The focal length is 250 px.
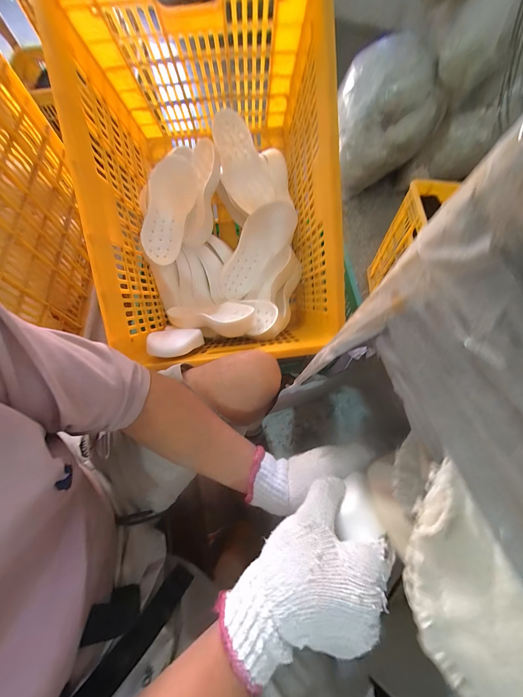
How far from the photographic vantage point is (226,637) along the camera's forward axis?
7.21 inches

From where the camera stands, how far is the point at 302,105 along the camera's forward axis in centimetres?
61.7

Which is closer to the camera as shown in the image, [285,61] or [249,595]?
[249,595]

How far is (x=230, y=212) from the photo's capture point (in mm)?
826

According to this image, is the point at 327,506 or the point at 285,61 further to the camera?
the point at 285,61

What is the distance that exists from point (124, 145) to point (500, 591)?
2.910 ft

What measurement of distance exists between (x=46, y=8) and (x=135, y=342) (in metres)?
0.539

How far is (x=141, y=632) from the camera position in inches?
12.63

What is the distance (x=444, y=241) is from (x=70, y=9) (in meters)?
0.741

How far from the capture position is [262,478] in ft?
0.944

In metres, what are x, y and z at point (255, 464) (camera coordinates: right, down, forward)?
(-0.007, 0.138, 0.294)

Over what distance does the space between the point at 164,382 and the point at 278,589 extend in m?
0.248

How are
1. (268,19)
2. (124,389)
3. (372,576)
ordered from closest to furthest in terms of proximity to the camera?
(372,576) → (124,389) → (268,19)

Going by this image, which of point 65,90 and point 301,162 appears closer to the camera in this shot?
point 65,90

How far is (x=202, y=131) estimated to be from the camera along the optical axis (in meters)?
0.750

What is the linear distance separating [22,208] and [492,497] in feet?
2.780

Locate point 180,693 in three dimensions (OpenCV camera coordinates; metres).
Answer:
(-0.060, 0.254, 0.183)

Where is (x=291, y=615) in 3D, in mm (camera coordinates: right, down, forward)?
(23, 199, 184)

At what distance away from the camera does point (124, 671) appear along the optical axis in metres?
0.291

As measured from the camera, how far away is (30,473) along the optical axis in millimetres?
180

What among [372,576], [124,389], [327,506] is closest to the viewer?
[372,576]

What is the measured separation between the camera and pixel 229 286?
728 mm

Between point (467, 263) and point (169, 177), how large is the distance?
32.65 inches
